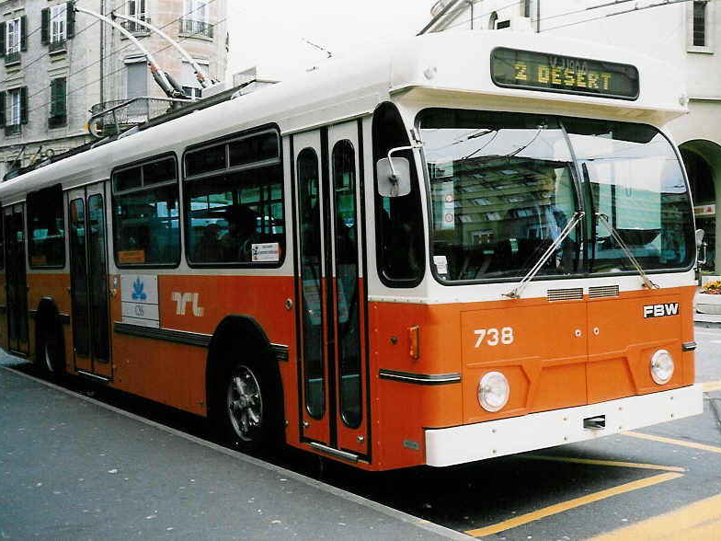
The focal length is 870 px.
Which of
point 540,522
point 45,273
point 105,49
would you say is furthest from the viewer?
point 105,49

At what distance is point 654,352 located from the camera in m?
6.01

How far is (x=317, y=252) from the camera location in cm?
608

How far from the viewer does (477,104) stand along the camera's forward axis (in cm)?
537

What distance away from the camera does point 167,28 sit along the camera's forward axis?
4297 cm

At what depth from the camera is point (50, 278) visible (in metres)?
11.5

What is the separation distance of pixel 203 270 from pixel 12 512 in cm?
266

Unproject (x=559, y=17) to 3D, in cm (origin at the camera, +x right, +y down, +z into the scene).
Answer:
(693, -882, 3022)

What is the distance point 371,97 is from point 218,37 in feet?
138

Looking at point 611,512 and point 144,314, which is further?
point 144,314

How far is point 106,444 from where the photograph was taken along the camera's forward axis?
7500 millimetres

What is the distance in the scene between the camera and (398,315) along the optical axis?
530 cm

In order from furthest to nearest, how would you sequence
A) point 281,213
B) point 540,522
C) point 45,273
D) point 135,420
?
point 45,273, point 135,420, point 281,213, point 540,522

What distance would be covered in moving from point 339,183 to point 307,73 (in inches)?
40.4

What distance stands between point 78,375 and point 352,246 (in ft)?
20.2

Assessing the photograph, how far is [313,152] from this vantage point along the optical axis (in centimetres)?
610

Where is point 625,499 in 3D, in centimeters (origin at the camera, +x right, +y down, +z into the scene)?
(176, 152, 575)

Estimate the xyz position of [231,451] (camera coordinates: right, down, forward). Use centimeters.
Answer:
(-104, 145, 702)

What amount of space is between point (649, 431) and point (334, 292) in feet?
12.2

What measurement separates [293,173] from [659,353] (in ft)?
9.45

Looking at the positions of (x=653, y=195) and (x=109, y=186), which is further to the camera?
(x=109, y=186)

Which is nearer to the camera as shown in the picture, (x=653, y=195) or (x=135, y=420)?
(x=653, y=195)

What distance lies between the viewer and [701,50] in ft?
101
